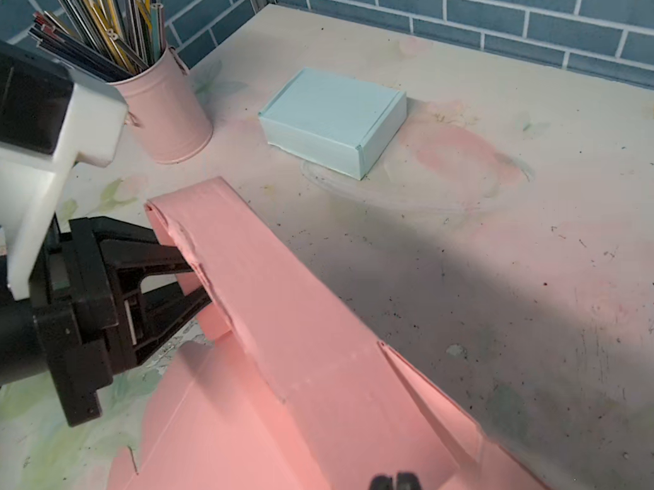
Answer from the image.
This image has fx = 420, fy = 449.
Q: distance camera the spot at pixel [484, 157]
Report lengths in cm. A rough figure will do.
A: 48 cm
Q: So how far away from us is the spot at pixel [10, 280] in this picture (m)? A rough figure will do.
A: 0.21 m
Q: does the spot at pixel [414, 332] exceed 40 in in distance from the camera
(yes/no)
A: No
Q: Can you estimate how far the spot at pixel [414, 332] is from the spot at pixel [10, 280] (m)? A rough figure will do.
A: 0.29 m
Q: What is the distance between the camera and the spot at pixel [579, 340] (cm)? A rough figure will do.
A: 34 cm
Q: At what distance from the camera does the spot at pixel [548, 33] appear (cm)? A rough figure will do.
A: 55 cm
